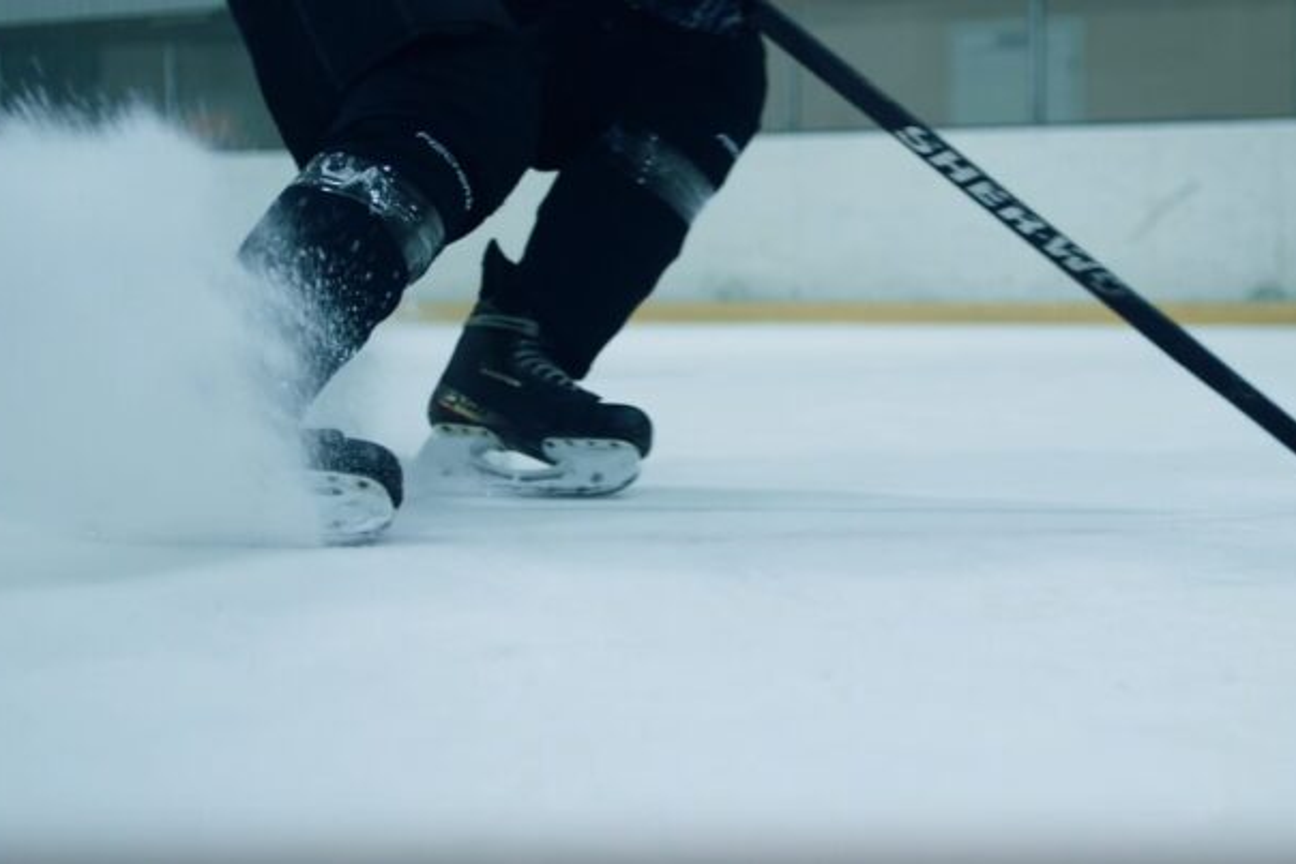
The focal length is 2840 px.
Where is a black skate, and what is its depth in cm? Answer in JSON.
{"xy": [524, 421], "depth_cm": 329.0}
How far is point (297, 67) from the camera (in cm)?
299.2
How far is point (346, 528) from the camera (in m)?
2.843
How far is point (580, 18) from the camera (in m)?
3.332
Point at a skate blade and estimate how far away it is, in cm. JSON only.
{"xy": [520, 470], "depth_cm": 337.5}
